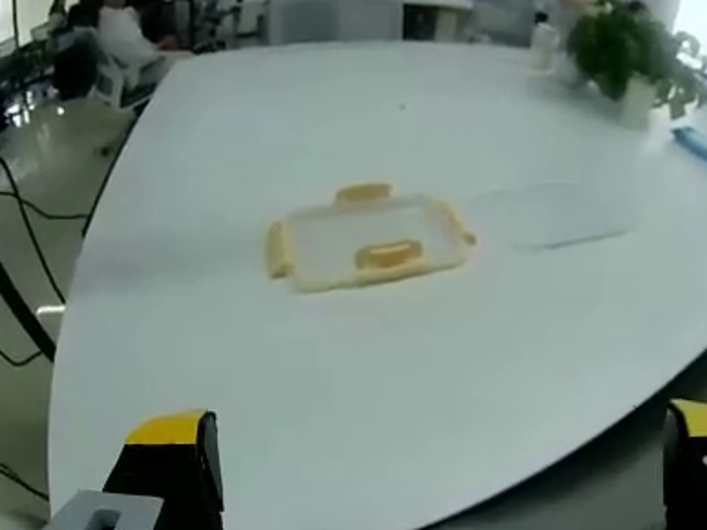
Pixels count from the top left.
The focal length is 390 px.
**How far is the spot at (682, 318) from the counter located at (395, 379) (millimetres)? Write "n/a" for anything that's not in the picture.**
Close to 310mm.

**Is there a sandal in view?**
no

